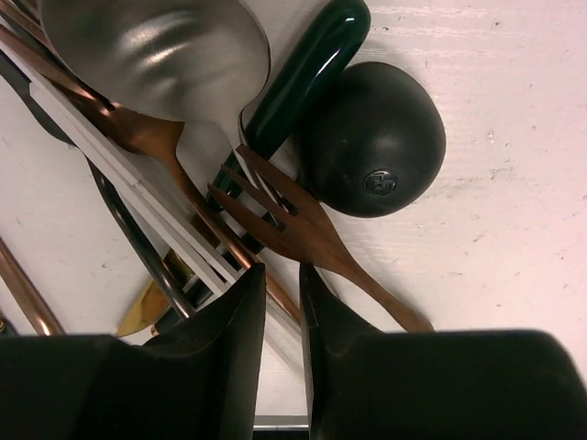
> Tell the distance of the fingers tips to the copper fork at pixel x=293, y=220. Answer in a sentence.
From the end effector fingertips to the copper fork at pixel x=293, y=220 it is 3.0 centimetres.
> Tell the distance of the fingers tips to the dark green handle at pixel x=307, y=69. Answer in a sentence.
From the end effector fingertips to the dark green handle at pixel x=307, y=69 it is 8.0 centimetres.
> Tell the distance of the fingers tips to the black spoon at pixel x=376, y=137. Answer in a sentence.
From the end effector fingertips to the black spoon at pixel x=376, y=137 it is 7.1 centimetres.
> Tell the distance of the fingers tips to the silver spoon at pixel x=156, y=55. Answer in a sentence.
From the end effector fingertips to the silver spoon at pixel x=156, y=55 it is 9.0 centimetres.
